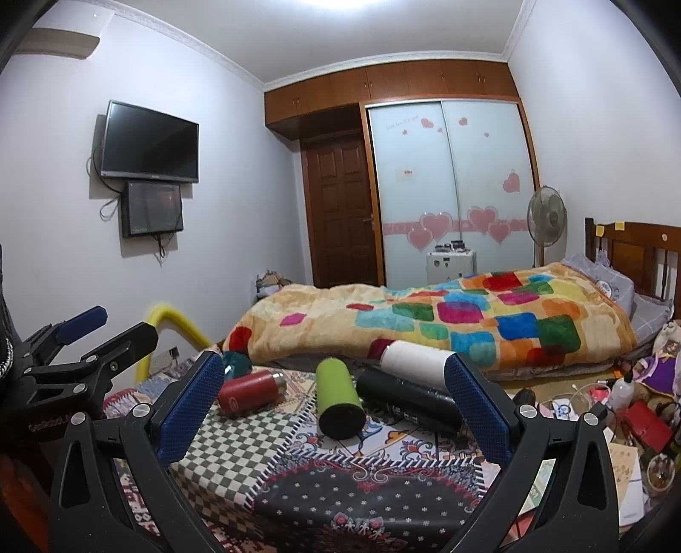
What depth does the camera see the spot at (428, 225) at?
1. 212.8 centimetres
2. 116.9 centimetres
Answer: 1
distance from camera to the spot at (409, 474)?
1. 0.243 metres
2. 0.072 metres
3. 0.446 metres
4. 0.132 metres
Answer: 1
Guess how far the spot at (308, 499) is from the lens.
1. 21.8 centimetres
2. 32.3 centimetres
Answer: 1
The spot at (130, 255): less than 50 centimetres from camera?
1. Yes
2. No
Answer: 2
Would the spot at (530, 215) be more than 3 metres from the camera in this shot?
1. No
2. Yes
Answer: 1
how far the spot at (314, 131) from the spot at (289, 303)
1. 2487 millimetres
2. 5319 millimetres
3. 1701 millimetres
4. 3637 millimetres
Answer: 1
